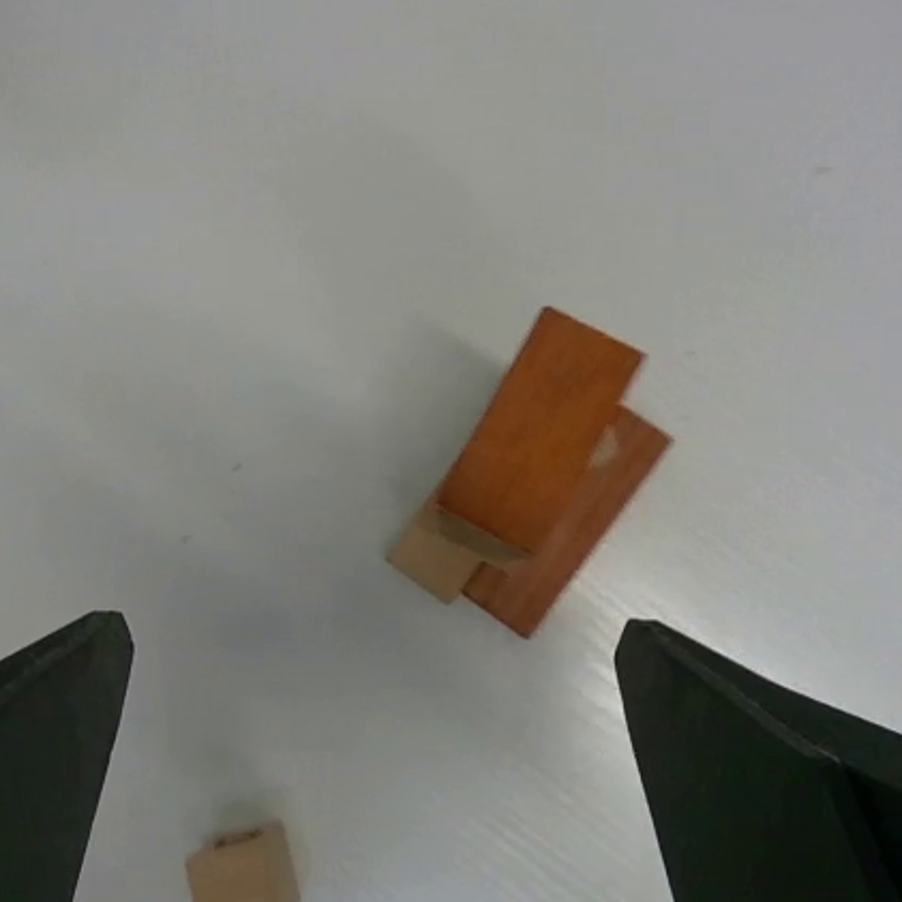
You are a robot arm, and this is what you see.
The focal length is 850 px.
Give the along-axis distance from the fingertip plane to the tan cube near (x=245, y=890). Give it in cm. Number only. 1.1
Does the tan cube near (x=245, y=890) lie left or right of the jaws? left
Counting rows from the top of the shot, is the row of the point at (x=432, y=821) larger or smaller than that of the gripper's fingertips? larger
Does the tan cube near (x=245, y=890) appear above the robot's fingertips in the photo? no
